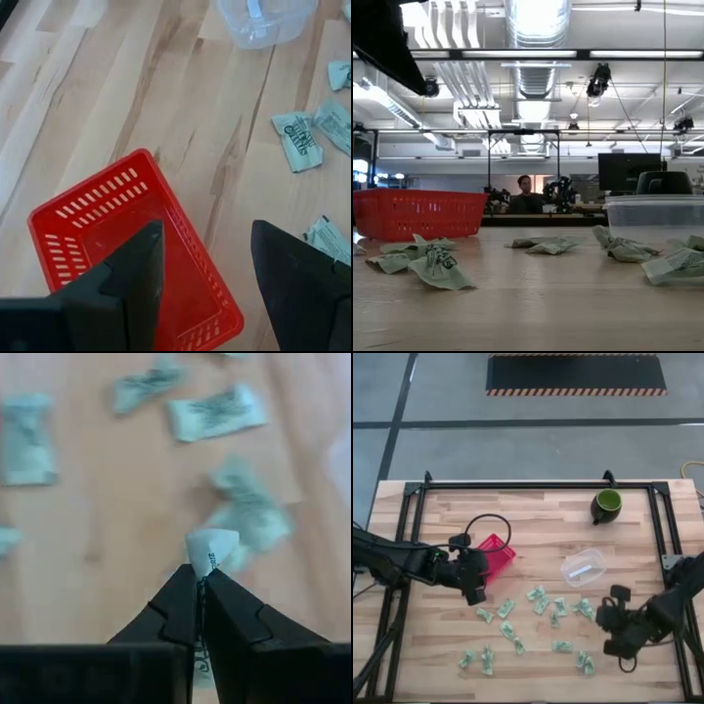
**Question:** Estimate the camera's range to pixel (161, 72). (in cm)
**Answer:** approx. 35.0 centimetres

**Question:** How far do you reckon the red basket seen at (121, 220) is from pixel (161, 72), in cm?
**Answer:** approx. 16.9 centimetres

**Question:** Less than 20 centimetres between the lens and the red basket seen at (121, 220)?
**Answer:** no

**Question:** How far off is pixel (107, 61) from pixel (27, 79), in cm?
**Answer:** approx. 10.3 centimetres

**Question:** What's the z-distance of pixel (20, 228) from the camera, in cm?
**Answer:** approx. 31.7 centimetres

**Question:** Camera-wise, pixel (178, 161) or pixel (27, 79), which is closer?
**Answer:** pixel (178, 161)

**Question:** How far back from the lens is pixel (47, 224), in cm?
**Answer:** approx. 26.2 centimetres

